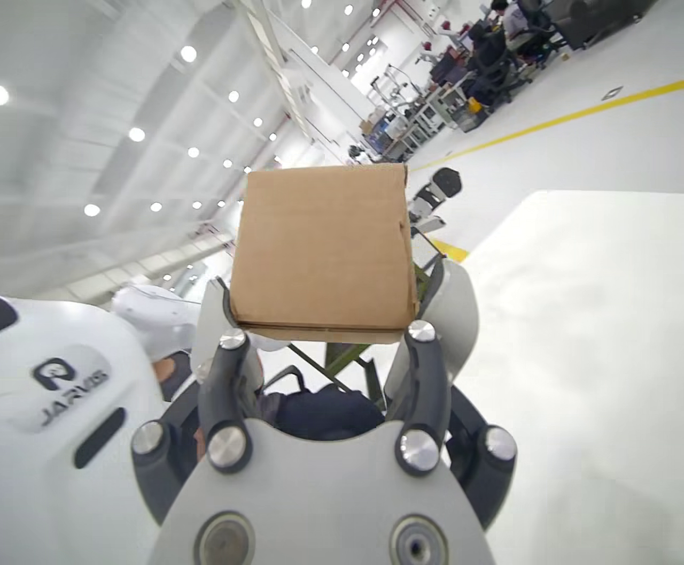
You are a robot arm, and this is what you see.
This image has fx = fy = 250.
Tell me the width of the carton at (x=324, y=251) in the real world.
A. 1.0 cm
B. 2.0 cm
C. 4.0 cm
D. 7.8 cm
D
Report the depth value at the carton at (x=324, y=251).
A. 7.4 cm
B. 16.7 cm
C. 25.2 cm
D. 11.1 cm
D
